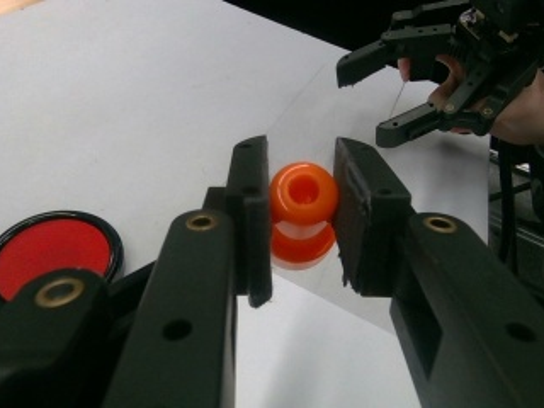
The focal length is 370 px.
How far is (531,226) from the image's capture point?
1.31 m

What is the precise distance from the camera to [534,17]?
22.2cm

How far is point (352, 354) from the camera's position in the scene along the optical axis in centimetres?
20.7

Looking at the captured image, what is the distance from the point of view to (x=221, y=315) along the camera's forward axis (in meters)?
0.05

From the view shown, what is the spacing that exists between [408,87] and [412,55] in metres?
0.16

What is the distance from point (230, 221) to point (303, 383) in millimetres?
147

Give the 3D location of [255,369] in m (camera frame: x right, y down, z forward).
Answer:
(-0.008, 0.086, 0.191)

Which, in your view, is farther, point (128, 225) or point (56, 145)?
point (56, 145)

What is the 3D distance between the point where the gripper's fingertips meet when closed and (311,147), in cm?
22.1

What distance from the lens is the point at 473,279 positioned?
2.39 inches

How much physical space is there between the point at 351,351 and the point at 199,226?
0.542 ft

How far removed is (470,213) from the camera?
0.30 metres

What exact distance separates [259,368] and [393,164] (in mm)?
215

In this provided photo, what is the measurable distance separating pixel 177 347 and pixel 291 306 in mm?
176

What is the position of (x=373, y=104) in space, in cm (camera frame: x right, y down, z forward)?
(10.7, -10.5, 38.8)

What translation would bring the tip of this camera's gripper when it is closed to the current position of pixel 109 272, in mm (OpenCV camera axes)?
(-92, 41, 88)

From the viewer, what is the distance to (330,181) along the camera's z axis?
10.5 cm

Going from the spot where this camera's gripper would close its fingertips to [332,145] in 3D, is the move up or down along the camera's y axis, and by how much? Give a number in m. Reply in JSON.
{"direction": "up", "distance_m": 0.048}

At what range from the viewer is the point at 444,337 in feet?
0.20

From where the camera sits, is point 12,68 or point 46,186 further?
point 12,68

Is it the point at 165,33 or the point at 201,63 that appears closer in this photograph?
the point at 201,63

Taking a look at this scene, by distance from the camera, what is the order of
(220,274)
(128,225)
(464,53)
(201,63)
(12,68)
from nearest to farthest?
(220,274), (128,225), (464,53), (12,68), (201,63)

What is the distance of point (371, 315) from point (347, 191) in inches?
5.99

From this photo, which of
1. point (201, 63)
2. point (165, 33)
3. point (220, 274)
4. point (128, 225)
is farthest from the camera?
point (165, 33)

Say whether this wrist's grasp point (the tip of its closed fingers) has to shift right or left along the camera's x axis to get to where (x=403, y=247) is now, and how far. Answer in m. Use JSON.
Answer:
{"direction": "right", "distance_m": 0.023}

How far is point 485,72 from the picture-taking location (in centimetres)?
24.1

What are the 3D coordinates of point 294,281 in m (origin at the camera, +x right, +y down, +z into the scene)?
(0.014, 0.048, 0.230)
